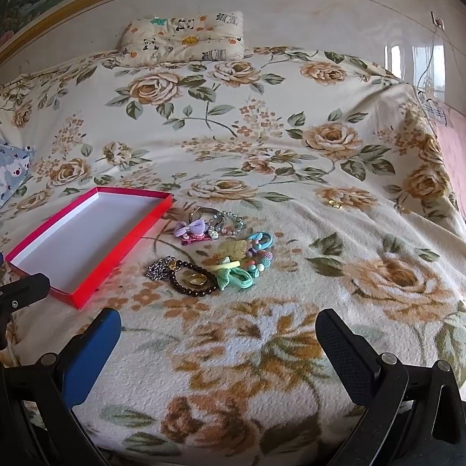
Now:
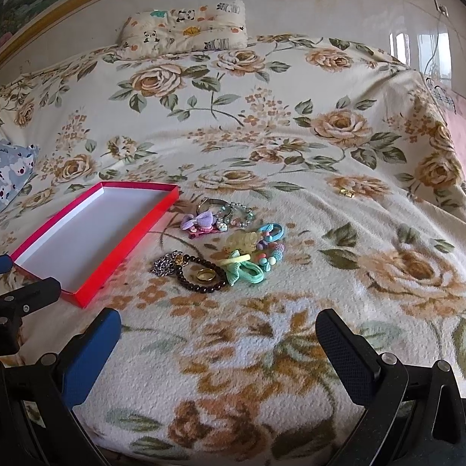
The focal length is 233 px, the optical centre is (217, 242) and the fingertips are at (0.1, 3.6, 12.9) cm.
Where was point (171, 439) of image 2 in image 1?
[163, 434]
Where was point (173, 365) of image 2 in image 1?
[166, 363]
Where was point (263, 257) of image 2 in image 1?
[252, 264]
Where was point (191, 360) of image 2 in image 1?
[183, 358]
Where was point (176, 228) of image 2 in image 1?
[169, 235]
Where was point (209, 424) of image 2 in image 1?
[200, 419]
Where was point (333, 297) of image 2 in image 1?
[318, 302]
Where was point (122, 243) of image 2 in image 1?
[116, 248]
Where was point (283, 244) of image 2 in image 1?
[272, 252]
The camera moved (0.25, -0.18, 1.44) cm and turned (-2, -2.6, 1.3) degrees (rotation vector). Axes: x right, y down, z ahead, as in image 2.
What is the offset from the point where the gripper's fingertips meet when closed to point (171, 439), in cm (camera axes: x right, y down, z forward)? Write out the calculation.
Same point in image 1: (163, 434)
Lens distortion: too large to triangulate
Depth ≈ 12.7 cm
Right of the camera ≈ -3.5 cm
Down from the camera ≈ 15.0 cm
From the fingertips = (right, down, depth) - fingertips = (-3.5, 15.0, 12.7) - (0.1, 3.6, 12.9) = (-3.6, 11.4, -0.2) cm
Between the fingers? no
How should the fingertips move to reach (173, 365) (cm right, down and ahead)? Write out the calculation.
Same point in image 1: (166, 363)
Lens distortion: noticeable, but triangulation still works here
With the camera's turn undone = (166, 363) rotated by (2, 2.6, -1.3) degrees = (180, 353)
Disparity in y = 353 - 365 = -12 px
Pixels from centre = 353 - 242 = 111 px
Depth = (focal length × move down - pixels from centre × move ahead) / disparity = (233 × (-0.18) - 111 × 1.44) / (-12) = (-41.94 - 159.84) / (-12) = -201.78 / (-12) = 16.8 cm
Right of the camera ≈ -3.5 cm
Down from the camera ≈ 10.0 cm
From the fingertips = (right, down, depth) - fingertips = (-3.5, 10.0, 16.8) - (0.1, 3.6, 12.9) = (-3.6, 6.4, 3.9) cm
Between the fingers? no
